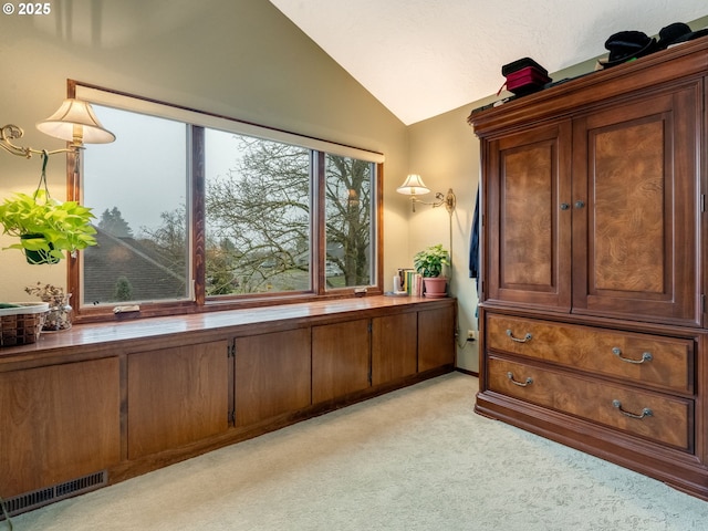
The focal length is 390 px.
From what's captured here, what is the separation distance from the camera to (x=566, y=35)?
2.70 metres

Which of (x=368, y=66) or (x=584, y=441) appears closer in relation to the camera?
(x=584, y=441)

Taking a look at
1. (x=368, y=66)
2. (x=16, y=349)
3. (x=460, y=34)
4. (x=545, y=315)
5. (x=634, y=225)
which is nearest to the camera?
(x=16, y=349)

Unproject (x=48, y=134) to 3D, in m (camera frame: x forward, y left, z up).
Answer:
(2.11, 1.65, 0.71)

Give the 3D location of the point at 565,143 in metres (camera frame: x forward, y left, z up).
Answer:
(2.31, -1.26, 0.72)

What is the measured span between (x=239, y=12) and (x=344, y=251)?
2098mm

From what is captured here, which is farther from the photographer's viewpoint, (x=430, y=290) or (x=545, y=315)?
(x=430, y=290)

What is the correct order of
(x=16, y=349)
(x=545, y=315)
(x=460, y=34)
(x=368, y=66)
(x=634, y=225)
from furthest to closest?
(x=368, y=66)
(x=460, y=34)
(x=545, y=315)
(x=634, y=225)
(x=16, y=349)

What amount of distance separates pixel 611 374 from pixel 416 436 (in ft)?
3.82

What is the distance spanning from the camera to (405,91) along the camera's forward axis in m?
3.68

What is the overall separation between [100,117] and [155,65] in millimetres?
496

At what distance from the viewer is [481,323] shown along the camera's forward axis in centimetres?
280

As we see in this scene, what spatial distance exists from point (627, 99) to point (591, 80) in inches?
8.4

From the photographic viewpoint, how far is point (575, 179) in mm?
2277

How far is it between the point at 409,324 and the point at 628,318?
5.33 ft

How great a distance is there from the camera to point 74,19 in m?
2.28

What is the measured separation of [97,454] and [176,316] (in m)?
0.94

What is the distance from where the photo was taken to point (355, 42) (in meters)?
3.28

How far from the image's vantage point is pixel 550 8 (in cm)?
254

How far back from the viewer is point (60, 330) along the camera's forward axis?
2.11 m

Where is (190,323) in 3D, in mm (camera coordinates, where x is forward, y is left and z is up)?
(2371, 992, -353)

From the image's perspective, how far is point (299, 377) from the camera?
2.63 meters

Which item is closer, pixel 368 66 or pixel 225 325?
pixel 225 325
